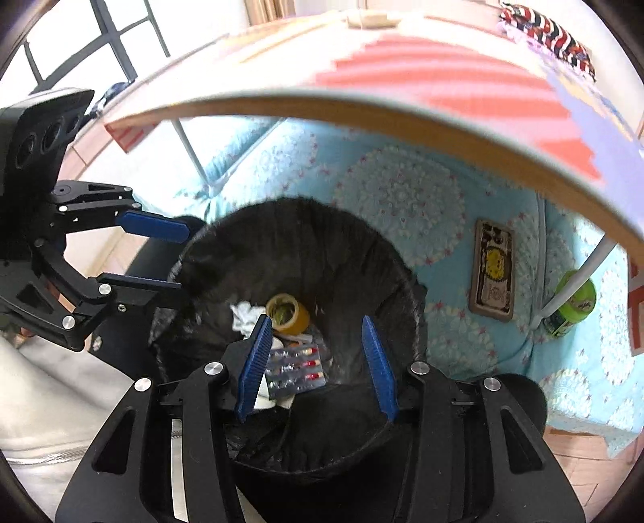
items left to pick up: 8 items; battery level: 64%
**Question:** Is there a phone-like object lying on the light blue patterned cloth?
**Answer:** Yes, a phone-like object is lying on the light blue patterned cloth.

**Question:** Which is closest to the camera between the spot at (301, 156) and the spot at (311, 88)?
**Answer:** The spot at (311, 88), I think.

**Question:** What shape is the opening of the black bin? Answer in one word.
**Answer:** Round

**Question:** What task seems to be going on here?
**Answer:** The gripper seems to be putting items into, or taking them out of, a black-lined bin.

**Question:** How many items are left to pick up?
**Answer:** There are 8 items left to pick up.

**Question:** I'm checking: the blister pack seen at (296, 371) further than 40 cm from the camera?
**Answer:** no

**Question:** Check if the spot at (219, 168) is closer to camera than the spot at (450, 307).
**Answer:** no

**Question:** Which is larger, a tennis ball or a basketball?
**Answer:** A basketball is larger than a tennis ball.

